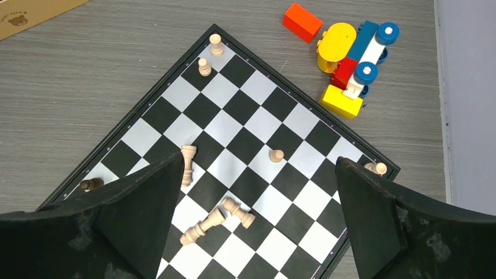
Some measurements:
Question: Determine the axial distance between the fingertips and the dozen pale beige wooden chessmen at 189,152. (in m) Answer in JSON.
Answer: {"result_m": 0.10}

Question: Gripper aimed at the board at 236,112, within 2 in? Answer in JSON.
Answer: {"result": false}

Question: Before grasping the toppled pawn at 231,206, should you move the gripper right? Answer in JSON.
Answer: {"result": false}

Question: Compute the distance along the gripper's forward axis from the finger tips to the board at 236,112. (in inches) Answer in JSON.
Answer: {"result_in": 6}

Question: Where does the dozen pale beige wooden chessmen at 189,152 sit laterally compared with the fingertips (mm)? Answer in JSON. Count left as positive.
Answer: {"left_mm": 84}

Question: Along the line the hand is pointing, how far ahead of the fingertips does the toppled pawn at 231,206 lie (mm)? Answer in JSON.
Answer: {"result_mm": 48}

